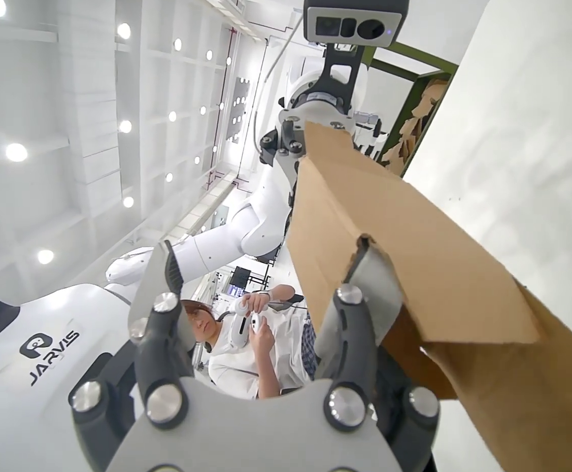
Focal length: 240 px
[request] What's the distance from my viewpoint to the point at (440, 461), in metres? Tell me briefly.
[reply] 0.28 meters or so.
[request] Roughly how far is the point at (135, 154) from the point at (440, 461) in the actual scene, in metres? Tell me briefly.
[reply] 5.84 meters
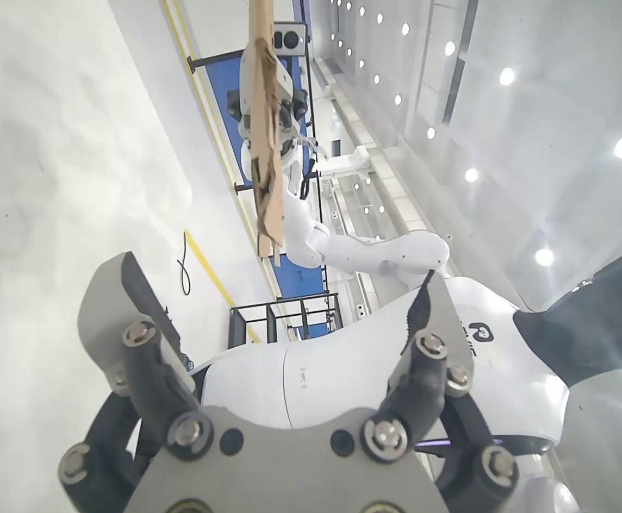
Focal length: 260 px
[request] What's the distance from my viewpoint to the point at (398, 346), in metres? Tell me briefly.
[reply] 0.45 meters or so.
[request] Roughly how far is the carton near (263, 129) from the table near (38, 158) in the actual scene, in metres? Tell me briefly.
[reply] 0.29 meters
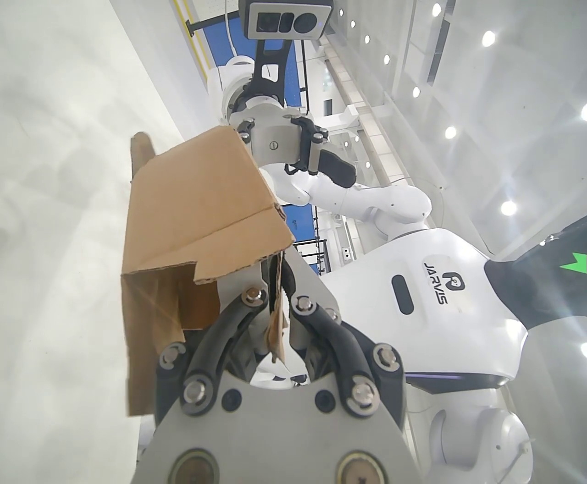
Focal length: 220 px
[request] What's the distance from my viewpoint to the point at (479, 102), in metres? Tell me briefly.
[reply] 3.22 meters or so.
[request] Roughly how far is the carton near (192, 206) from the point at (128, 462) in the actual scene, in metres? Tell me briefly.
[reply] 0.40 meters
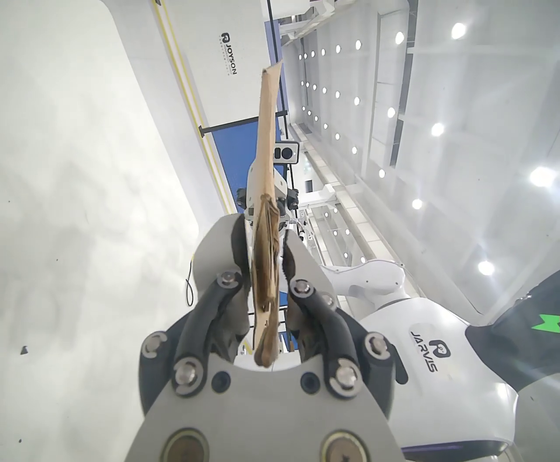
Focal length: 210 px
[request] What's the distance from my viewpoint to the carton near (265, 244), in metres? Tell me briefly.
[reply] 0.10 meters or so.
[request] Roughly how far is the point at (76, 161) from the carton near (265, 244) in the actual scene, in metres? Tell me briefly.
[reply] 0.34 meters
